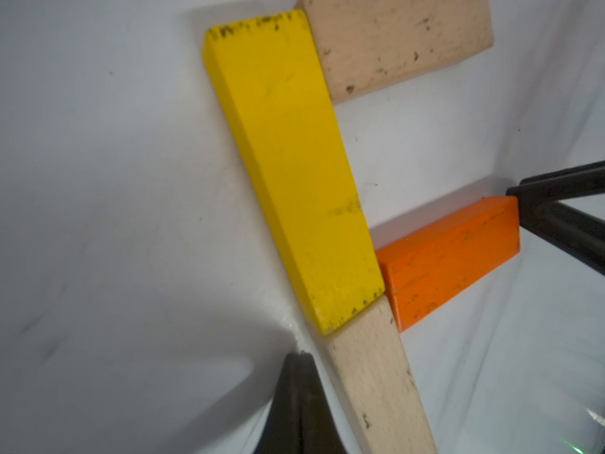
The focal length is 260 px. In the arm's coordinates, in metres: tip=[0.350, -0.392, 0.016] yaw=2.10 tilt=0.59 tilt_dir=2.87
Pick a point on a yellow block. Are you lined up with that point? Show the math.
Yellow block: pixel (260, 56)
Spot straight below the gripper: (296, 366)
Gap right in the image ≈ -0.019 m
Gap up in the image ≈ 0.093 m
Image right, in the arm's axes = (cos(yaw), sin(yaw)) = (cos(2.10), sin(2.10)) = (-0.505, 0.863)
Image up, in the arm's axes = (-sin(yaw), cos(yaw)) = (-0.863, -0.505)
Move = gap right · image right + gap up · image up = -0.019 · (-0.505, 0.863) + 0.093 · (-0.863, -0.505) = (-0.071, -0.063) m
Goal = tip + move = (0.350, -0.392) + (-0.071, -0.063) = (0.279, -0.455) m
Distance to move = √((-0.071)² + (-0.063)²) = 0.095 m
Lined up (within 0.02 m)? 0.095 ≥ 0.02, so no
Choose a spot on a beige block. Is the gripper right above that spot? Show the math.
Beige block: pixel (383, 42)
Spot straight below the gripper: (296, 366)
Gap right in the image ≈ 0.023 m
Gap up in the image ≈ 0.106 m
Image right, in the arm's axes = (cos(yaw), sin(yaw)) = (cos(2.10), sin(2.10)) = (-0.505, 0.863)
Image up, in the arm's axes = (-sin(yaw), cos(yaw)) = (-0.863, -0.505)
Move = gap right · image right + gap up · image up = 0.023 · (-0.505, 0.863) + 0.106 · (-0.863, -0.505) = (-0.103, -0.034) m
Goal = tip + move = (0.350, -0.392) + (-0.103, -0.034) = (0.247, -0.426) m
Distance to move = √((-0.103)² + (-0.034)²) = 0.108 m
Lined up (within 0.02 m)? 0.108 ≥ 0.02, so no
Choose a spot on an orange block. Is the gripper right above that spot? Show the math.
Orange block: pixel (451, 252)
Spot straight below the gripper: (296, 366)
Gap right in the image ≈ 0.066 m
Gap up in the image ≈ 0.038 m
Image right, in the arm's axes = (cos(yaw), sin(yaw)) = (cos(2.10), sin(2.10)) = (-0.505, 0.863)
Image up, in the arm's axes = (-sin(yaw), cos(yaw)) = (-0.863, -0.505)
Move = gap right · image right + gap up · image up = 0.066 · (-0.505, 0.863) + 0.038 · (-0.863, -0.505) = (-0.066, 0.038) m
Goal = tip + move = (0.350, -0.392) + (-0.066, 0.038) = (0.284, -0.354) m
Distance to move = √((-0.066)² + 0.038²) = 0.076 m
Lined up (within 0.02 m)? 0.076 ≥ 0.02, so no
